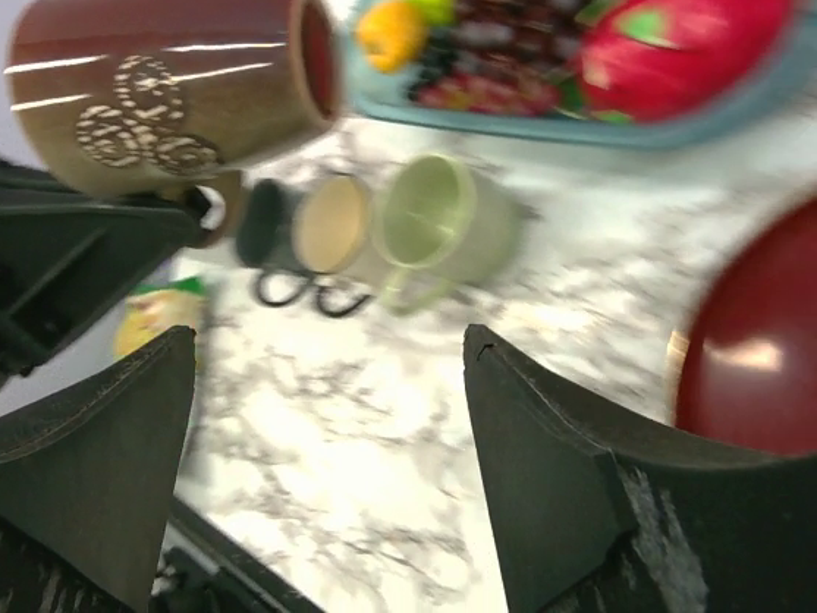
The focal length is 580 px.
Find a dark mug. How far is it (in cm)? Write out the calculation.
Position in the image: (160, 85)
Endpoints: (15, 111), (338, 111)
Size in the image = 338 - 15 = 323 px
True size ~ 9.4 cm
Distance from the camera = focal length * true size / size in the image = 580 * 9.4 / 323 = 16.9 cm
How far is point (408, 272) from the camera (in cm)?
43.3
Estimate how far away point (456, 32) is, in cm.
43.0
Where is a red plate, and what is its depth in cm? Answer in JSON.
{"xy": [747, 392], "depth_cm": 33.2}
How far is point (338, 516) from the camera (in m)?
0.532
